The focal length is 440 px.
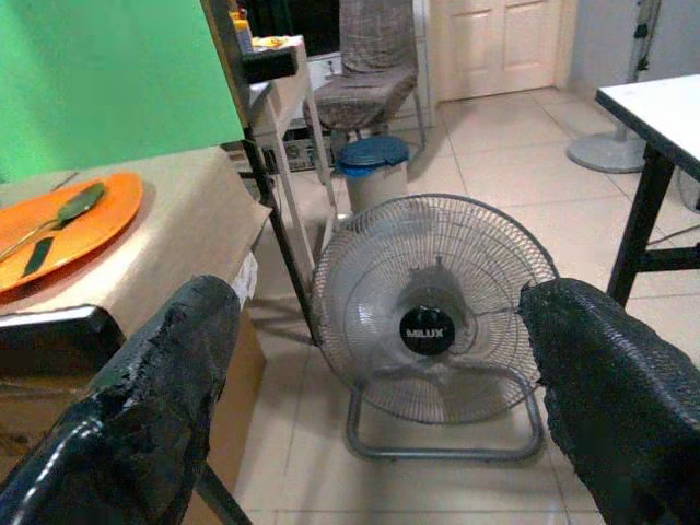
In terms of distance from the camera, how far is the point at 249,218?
0.60 metres

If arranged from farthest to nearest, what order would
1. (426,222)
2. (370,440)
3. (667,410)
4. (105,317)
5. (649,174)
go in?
(370,440) → (426,222) → (649,174) → (105,317) → (667,410)

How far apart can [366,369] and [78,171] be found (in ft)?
1.81

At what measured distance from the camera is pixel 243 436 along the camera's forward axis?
3.089ft

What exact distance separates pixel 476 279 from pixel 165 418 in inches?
26.60

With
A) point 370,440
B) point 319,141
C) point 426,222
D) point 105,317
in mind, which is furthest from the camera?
point 319,141

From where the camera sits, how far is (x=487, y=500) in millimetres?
782

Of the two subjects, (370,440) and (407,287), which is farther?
(370,440)

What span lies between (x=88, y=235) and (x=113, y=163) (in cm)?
24.7

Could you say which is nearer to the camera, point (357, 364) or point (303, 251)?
point (357, 364)

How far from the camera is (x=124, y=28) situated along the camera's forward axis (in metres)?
0.52

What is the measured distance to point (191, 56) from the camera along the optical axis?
20.96 inches

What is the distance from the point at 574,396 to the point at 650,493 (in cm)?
1.9

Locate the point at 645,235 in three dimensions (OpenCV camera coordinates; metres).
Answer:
(0.391, -0.028, 0.589)

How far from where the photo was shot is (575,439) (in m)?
0.08

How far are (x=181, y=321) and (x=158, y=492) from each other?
26 millimetres

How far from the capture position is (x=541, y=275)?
0.67m

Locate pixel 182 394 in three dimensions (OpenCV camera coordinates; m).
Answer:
(-0.027, 0.022, 0.071)

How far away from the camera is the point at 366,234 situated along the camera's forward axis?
2.407ft

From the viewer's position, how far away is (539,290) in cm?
9.1

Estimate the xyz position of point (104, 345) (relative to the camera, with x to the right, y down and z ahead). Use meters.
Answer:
(-0.194, 0.069, 0.350)

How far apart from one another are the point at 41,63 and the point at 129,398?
0.66 meters

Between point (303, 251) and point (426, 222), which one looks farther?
point (303, 251)
